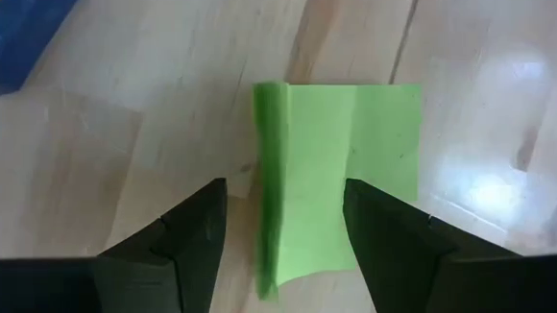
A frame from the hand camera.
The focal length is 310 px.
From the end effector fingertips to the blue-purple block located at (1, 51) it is 9.5 cm.
